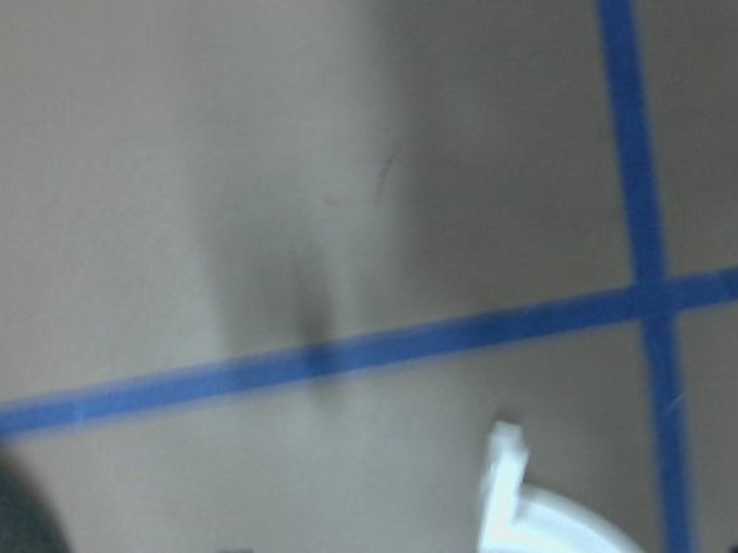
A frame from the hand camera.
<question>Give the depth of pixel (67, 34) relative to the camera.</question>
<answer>215 mm.</answer>
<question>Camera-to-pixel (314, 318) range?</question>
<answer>224 mm.</answer>
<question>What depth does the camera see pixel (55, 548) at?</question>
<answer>235 mm.</answer>
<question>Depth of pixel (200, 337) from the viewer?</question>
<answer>226 mm.</answer>
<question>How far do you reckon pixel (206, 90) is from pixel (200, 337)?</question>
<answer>70 mm.</answer>
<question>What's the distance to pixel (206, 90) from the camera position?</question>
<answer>216 mm.</answer>
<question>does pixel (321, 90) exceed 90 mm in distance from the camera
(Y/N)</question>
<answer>Y.</answer>
